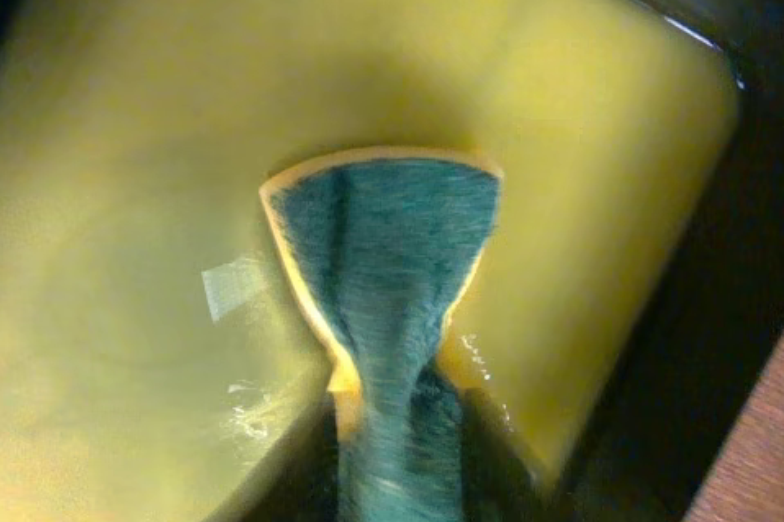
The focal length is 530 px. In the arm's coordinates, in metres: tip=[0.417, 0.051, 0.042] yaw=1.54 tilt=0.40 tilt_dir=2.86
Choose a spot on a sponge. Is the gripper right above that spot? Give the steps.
Sponge: at (382, 211)
Going straight down, the gripper lands at: (391, 381)
Offset right in the image ≈ -0.002 m
Offset up in the image ≈ 0.036 m
Image right, in the arm's axes = (cos(yaw), sin(yaw)) = (cos(1.54), sin(1.54)) = (0.031, 1.000)
Image up, in the arm's axes = (-sin(yaw), cos(yaw)) = (-1.000, 0.031)
Move = offset right × image right + offset up × image up = -0.002 × (0.031, 1.000) + 0.036 × (-1.000, 0.031) = (-0.036, -0.001) m
New position = tip + move = (0.417, 0.051) + (-0.036, -0.001) = (0.381, 0.050) m
Distance to move = √((-0.036)² + (-0.001)²) = 0.036 m
Lined up (within 0.02 m)? 0.036 ≥ 0.02, so no
